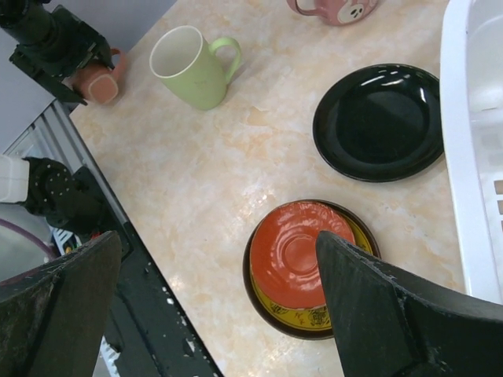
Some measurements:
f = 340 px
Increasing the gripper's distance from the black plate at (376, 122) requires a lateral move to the left.
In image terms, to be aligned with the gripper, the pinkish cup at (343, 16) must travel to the left.
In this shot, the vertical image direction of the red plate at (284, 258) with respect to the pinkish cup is down.
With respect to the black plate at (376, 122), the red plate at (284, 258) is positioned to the left in the frame.
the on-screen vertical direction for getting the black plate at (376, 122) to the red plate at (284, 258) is down
